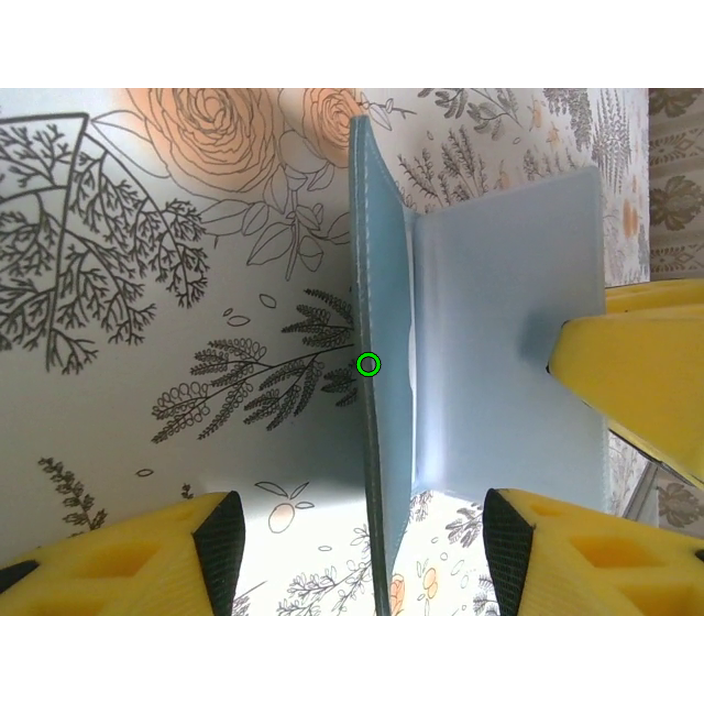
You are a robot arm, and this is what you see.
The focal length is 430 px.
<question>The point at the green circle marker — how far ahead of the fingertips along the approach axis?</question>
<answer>0.7 cm</answer>
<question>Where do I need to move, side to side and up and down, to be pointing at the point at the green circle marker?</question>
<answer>0.1 cm right / 3.2 cm up</answer>
